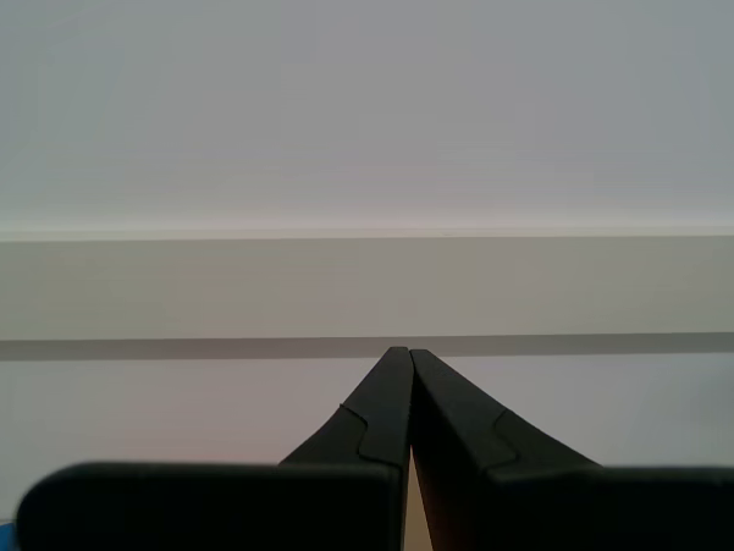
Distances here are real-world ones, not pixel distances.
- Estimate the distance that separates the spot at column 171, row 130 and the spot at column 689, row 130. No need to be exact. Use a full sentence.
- The spot at column 689, row 130 lies at a distance from the spot at column 171, row 130 of about 22 cm.
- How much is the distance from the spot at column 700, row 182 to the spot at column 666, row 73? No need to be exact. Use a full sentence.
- Taking depth into account, the spot at column 700, row 182 and the spot at column 666, row 73 are 5 cm apart.
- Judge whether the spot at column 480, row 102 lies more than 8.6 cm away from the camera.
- Yes
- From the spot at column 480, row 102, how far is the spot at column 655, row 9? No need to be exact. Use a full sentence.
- Between the spot at column 480, row 102 and the spot at column 655, row 9, the distance is 8 cm.
